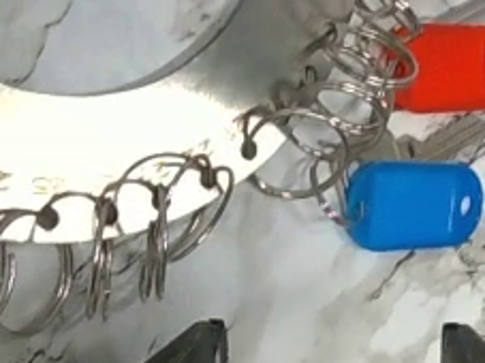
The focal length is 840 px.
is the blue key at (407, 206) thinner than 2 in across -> Yes
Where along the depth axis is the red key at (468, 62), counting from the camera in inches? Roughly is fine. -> 8
